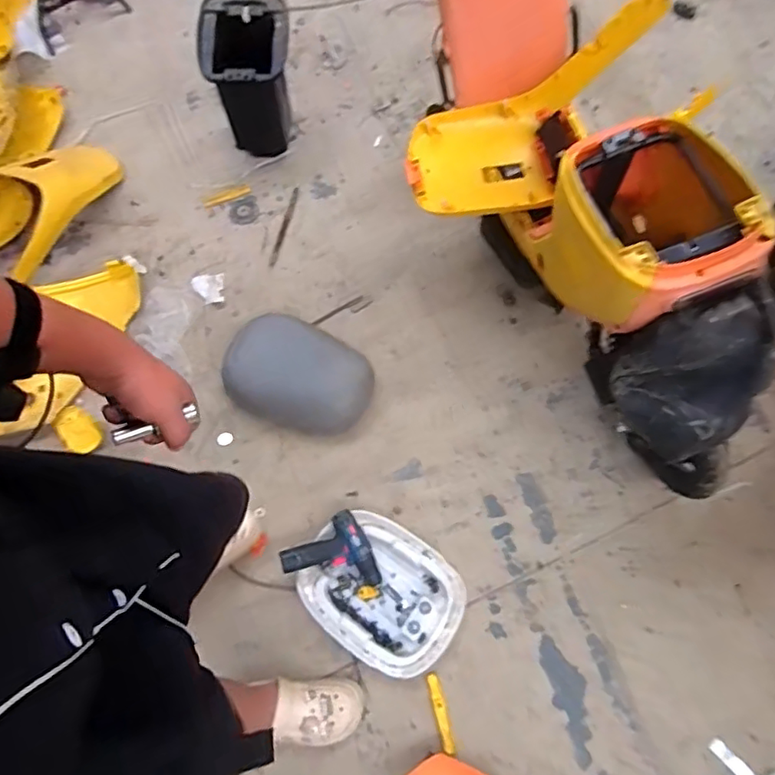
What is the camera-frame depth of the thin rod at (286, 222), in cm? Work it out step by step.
Edge pixels: (297, 187), (271, 267)
Actual size parallel to the image plane ≈ 25.2 cm
Size in the image = √((297 − 271)² + (267 − 187)²) = 84 px
Focal length ≈ 580 px
Distance from the camera = focal length × actual size / size in the image = 580 × 25.2 / 84 = 174.0 cm
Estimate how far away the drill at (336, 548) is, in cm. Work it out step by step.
Edge pixels: (279, 556), (375, 556)
Actual size parallel to the image plane ≈ 21.4 cm
Size in the image = 375 − 279 = 96 px
Distance from the camera = focal length × actual size / size in the image = 580 × 21.4 / 96 = 129.3 cm
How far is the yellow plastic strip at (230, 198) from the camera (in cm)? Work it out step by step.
Edge pixels: (203, 204), (249, 187)
Actual size parallel to the image plane ≈ 15.2 cm
Size in the image = √((249 − 203)² + (204 − 187)²) = 49 px
Distance from the camera = focal length × actual size / size in the image = 580 × 15.2 / 49 = 179.9 cm
